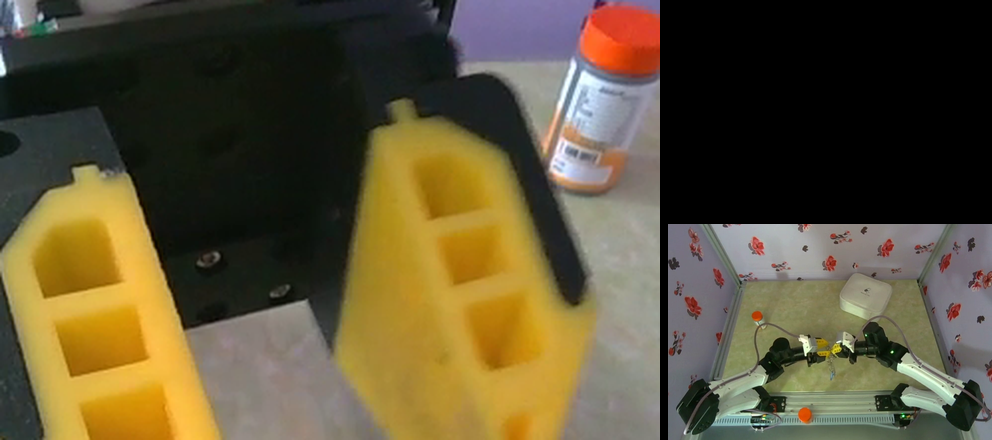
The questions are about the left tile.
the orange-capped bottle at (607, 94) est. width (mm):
51
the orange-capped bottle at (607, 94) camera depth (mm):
465
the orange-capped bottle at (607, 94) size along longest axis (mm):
117
